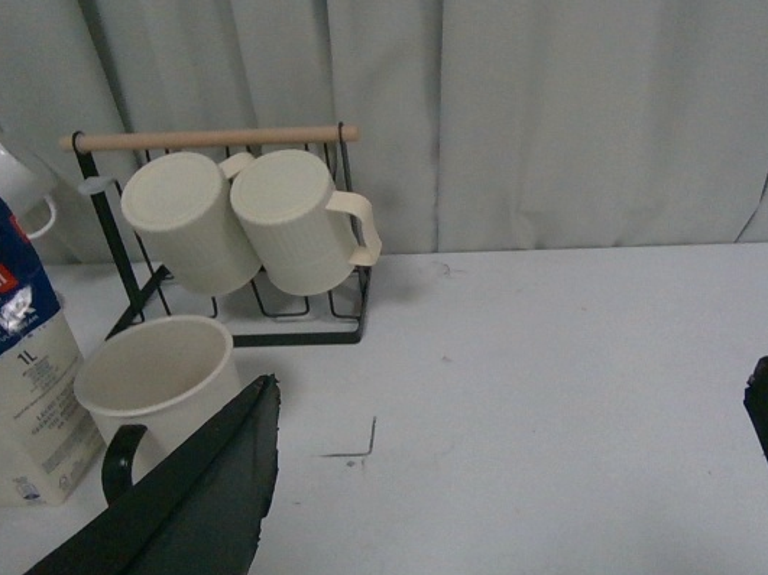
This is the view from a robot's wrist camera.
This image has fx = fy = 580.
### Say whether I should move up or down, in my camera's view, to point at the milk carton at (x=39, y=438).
down

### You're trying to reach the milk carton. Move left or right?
left

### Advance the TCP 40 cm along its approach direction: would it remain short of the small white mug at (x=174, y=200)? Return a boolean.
false

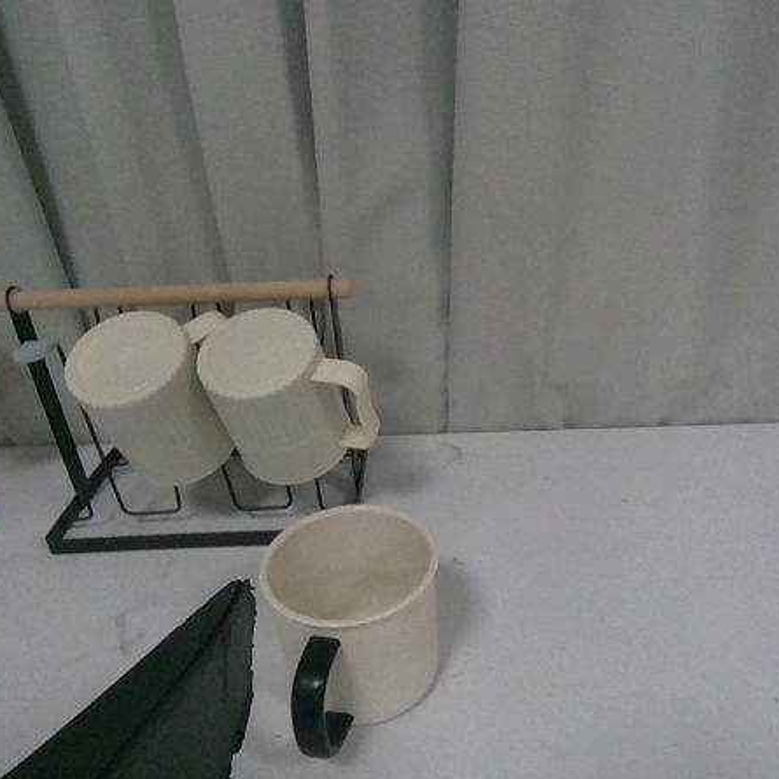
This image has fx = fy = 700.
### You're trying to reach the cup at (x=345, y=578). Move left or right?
left

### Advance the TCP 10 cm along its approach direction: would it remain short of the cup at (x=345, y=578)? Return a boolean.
true

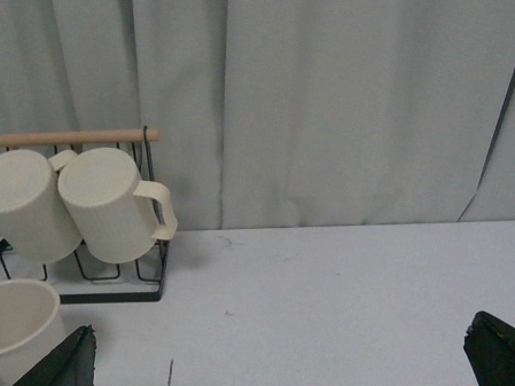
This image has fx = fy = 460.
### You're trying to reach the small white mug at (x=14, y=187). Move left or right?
left

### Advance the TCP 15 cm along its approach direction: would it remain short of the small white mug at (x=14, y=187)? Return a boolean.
true

